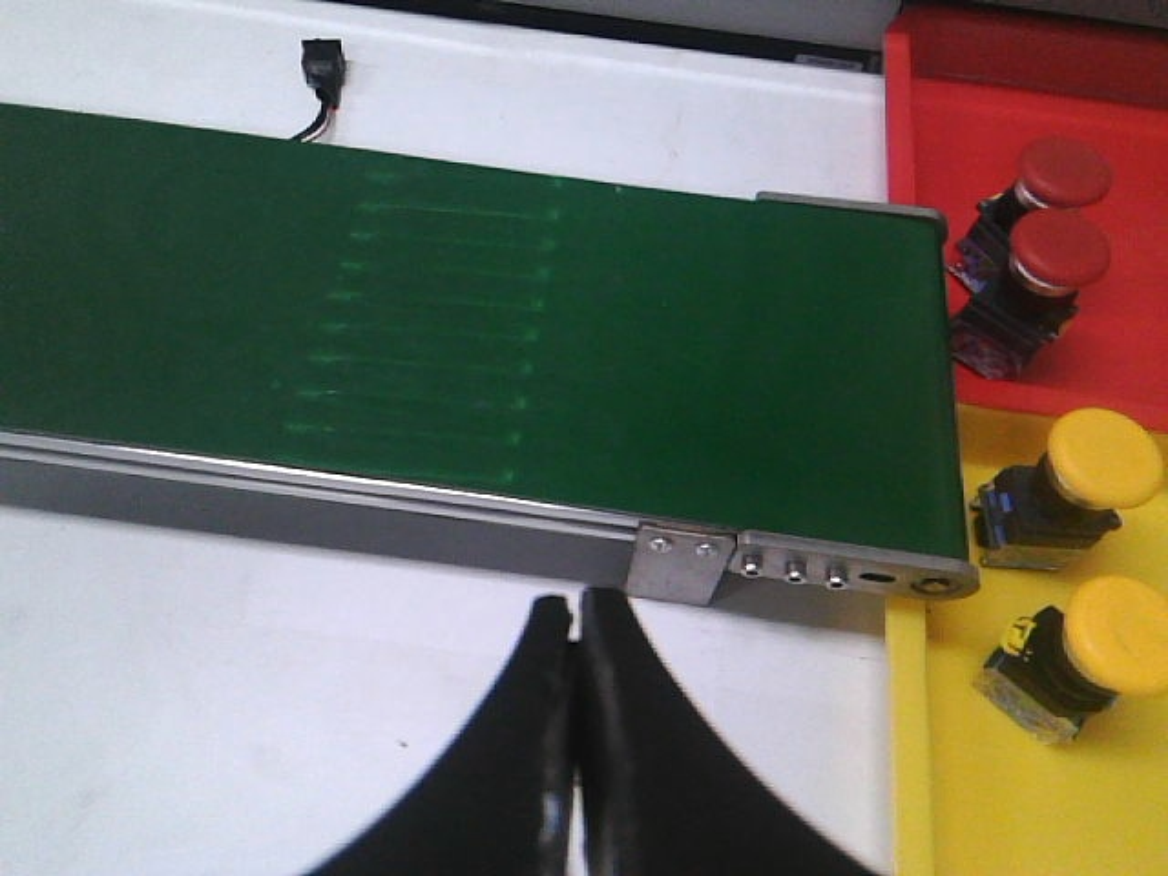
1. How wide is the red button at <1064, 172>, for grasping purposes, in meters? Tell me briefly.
The width of the red button at <1064, 172> is 0.037 meters.
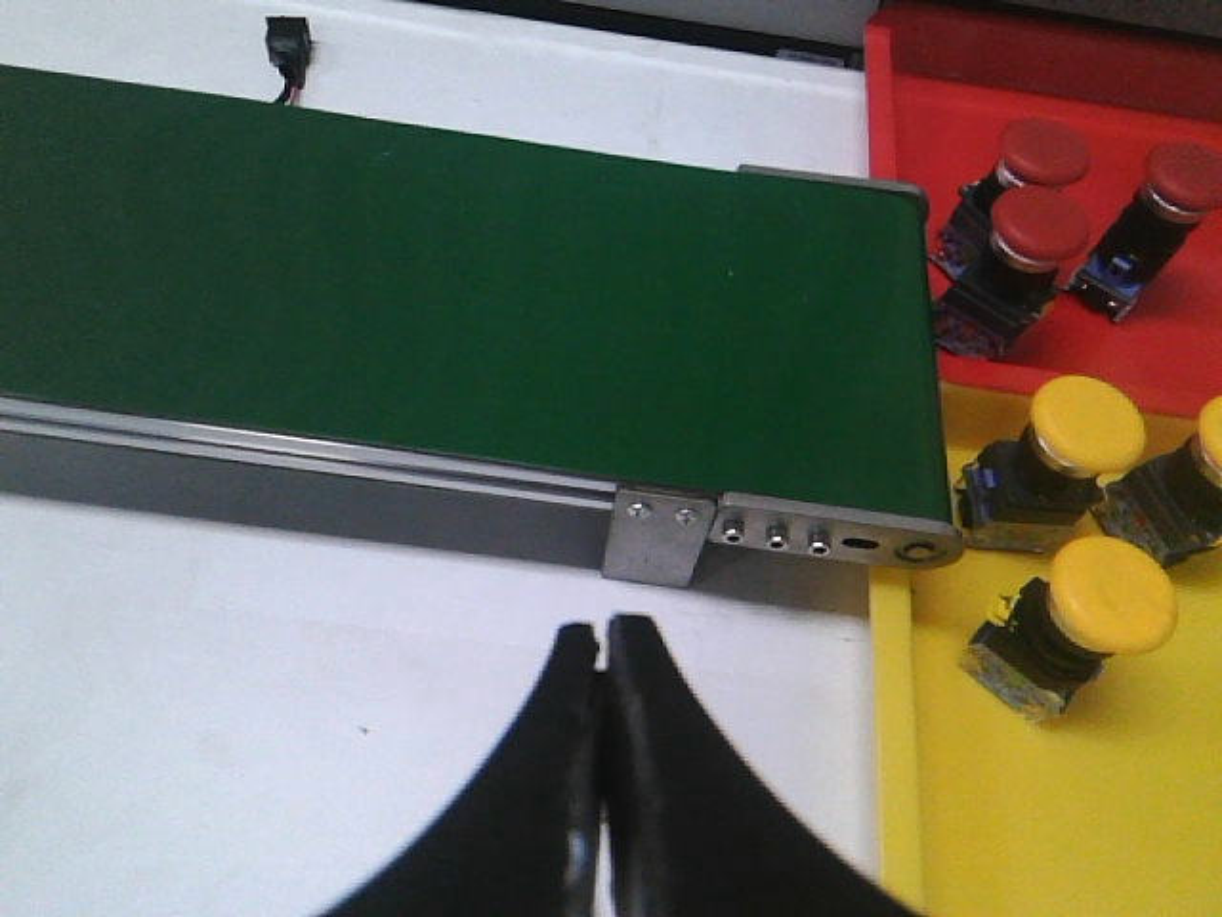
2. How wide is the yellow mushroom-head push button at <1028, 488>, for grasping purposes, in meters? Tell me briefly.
The width of the yellow mushroom-head push button at <1028, 488> is 0.037 meters.
